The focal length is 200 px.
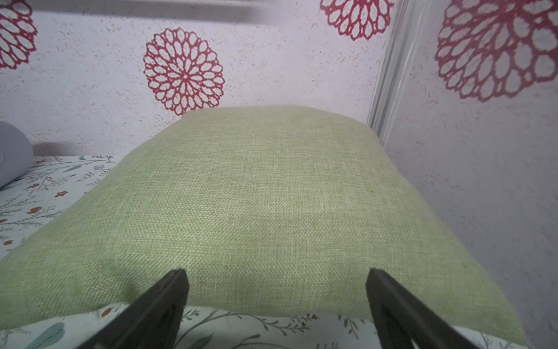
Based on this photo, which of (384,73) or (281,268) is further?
(384,73)

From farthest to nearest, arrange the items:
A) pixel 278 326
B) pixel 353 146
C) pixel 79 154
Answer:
pixel 79 154 → pixel 353 146 → pixel 278 326

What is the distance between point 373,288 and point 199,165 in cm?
16.0

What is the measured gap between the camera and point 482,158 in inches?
10.92

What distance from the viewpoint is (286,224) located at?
0.15m

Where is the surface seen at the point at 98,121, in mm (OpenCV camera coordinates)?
(-422, -110, 461)

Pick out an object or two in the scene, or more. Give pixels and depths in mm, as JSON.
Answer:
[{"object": "green cushion", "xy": [256, 197], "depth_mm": 165}]

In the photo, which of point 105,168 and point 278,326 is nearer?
point 278,326

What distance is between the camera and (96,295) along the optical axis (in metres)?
0.14

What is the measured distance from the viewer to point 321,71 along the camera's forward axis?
17.76 inches

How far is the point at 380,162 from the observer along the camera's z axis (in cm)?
21.9

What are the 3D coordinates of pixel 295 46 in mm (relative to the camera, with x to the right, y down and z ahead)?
(41, -252, 425)

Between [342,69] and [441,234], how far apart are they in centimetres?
39.4

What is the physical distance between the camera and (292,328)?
0.19 metres

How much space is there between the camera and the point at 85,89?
16.87 inches

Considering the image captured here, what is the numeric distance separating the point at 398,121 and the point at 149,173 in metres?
0.49

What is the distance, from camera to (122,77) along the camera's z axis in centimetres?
42.4

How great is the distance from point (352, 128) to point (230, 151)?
17.0 cm
